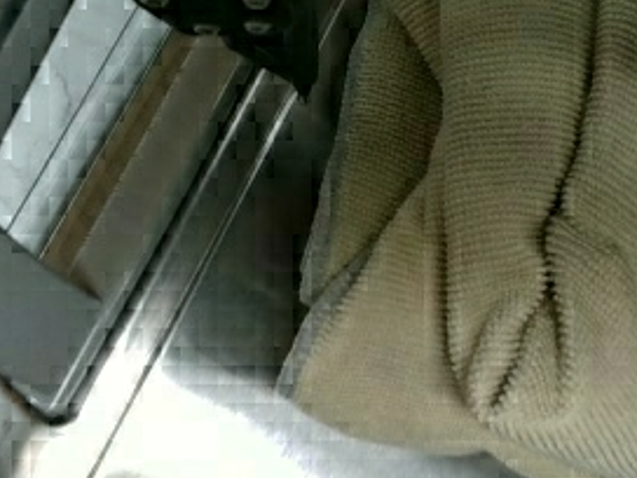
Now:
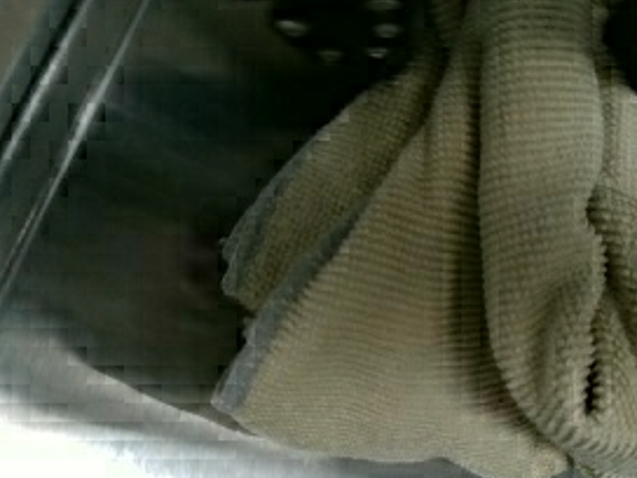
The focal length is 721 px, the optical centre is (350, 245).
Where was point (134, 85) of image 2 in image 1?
[286, 162]
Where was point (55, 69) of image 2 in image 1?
[227, 148]
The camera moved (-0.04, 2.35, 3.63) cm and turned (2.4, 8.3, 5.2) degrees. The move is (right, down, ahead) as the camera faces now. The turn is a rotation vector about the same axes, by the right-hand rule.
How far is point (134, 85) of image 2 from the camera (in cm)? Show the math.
In image 1: (286, 162)
Lens distortion: small
Corrected for the turn = (286, 162) rotated by (-2.4, -8.3, -5.2) degrees = (173, 202)
Shift in y = 202 − 85 = 117 px
Pixels from centre = 202 − 245 = -43 px
Depth = (focal length × move down − pixels from centre × move ahead) / shift = (721 × 2.35 − (-43) × 3.63) / 117 = (1694.35 − (-156.09)) / 117 = 1850.44 / 117 = 15.8 cm
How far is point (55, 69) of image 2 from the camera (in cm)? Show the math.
In image 1: (227, 148)
Lens distortion: small
Corrected for the turn = (227, 148) rotated by (-2.4, -8.3, -5.2) degrees = (110, 192)
Shift in y = 192 − 69 = 123 px
Pixels from centre = 192 − 245 = -53 px
Depth = (focal length × move down − pixels from centre × move ahead) / shift = (721 × 2.35 − (-53) × 3.63) / 123 = (1694.35 − (-192.39)) / 123 = 1886.74 / 123 = 15.3 cm
